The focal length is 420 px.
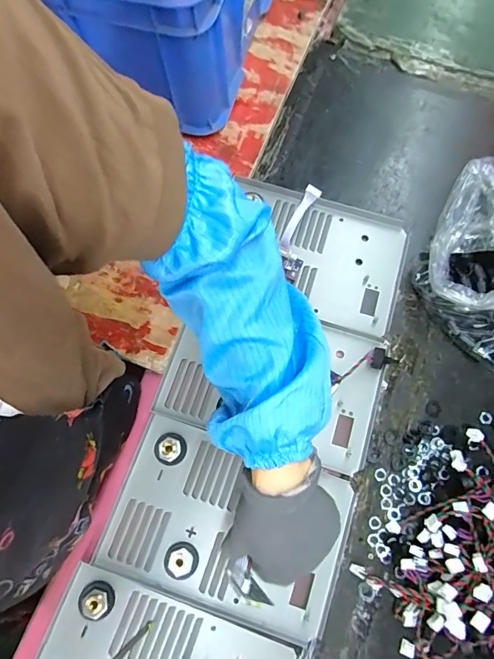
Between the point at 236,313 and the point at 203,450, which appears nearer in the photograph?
the point at 236,313

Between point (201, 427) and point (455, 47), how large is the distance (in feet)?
2.544

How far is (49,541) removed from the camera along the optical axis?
1.020 ft

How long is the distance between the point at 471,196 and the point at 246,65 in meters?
0.435

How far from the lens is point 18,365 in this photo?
0.742 feet

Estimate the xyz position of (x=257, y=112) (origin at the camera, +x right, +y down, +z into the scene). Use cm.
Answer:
(1.8, -34.5, 69.7)

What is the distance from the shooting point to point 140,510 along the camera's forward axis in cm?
48.8

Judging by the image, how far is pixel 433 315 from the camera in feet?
1.906

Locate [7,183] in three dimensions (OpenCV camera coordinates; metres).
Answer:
(-0.103, -0.062, 0.188)

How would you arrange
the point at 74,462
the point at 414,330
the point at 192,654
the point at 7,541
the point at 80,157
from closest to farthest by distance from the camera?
the point at 80,157 → the point at 7,541 → the point at 74,462 → the point at 192,654 → the point at 414,330

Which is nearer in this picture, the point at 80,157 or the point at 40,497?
the point at 80,157

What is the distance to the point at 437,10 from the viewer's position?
0.794 m

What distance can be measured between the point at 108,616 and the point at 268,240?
441mm

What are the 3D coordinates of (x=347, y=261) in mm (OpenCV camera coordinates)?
(144, -95, 610)

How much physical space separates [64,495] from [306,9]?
870 millimetres

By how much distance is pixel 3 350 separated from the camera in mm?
214

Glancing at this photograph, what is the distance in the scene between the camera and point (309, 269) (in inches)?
23.65

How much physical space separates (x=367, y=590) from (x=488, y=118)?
0.729 meters

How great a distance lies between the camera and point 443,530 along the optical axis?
0.442 metres

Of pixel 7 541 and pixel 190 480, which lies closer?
pixel 7 541

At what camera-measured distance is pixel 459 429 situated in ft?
1.697

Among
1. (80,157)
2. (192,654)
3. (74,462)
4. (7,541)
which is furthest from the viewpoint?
(192,654)

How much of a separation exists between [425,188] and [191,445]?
20.07 inches
